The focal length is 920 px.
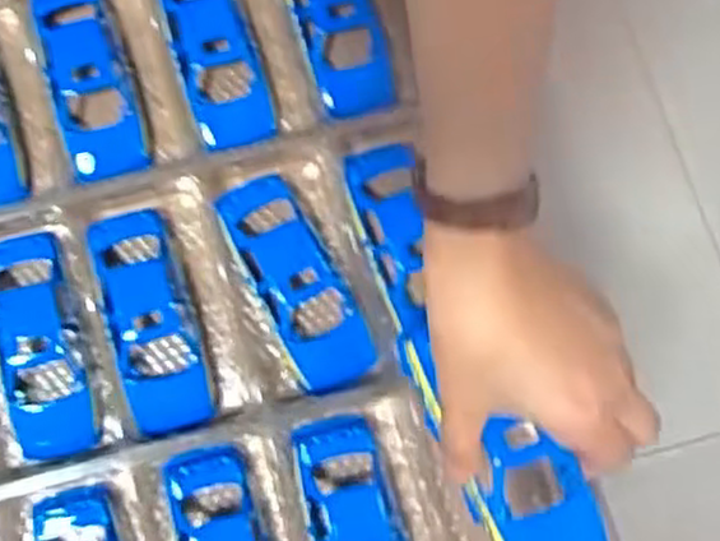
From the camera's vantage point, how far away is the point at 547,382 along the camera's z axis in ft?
1.331

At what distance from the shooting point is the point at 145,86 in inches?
22.63

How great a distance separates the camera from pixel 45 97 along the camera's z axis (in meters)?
0.552

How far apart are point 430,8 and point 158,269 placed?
0.809ft

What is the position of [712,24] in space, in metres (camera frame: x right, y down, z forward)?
(0.445, -0.324, 1.292)

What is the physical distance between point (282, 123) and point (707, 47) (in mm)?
877

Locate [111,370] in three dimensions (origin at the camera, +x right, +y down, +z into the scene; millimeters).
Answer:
(-151, 61, 546)

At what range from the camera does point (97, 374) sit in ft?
1.797

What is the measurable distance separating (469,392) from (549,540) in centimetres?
9.5

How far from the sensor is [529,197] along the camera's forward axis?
38.4 centimetres

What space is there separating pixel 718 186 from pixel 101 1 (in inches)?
36.77

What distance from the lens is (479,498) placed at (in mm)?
465

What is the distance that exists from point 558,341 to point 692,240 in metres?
0.913

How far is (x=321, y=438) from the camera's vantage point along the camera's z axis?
545mm

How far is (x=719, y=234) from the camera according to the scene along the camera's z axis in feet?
4.133

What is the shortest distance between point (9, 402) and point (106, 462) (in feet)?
0.285

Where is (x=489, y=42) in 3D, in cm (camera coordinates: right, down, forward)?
(4.6, -8.5, 35.3)

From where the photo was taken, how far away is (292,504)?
55.8 cm
